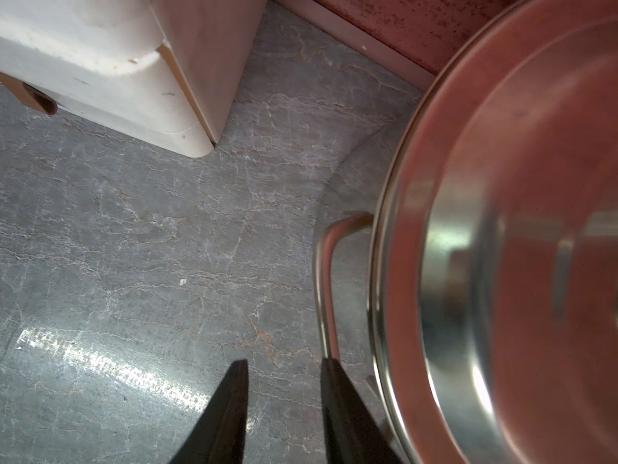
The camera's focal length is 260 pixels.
Less than 13 cm between the lens and the spot at (x=332, y=105)? Answer in JSON. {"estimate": false}
Work out how far the spot at (x=11, y=143) is from the camera's viewpoint. Give it in cm. Answer in JSON. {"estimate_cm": 20.9}
If you measured straight from the spot at (x=281, y=15) to the lid at (x=517, y=181) with a ruler, what would you get, in cm? Answer in JSON. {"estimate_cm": 26.2}
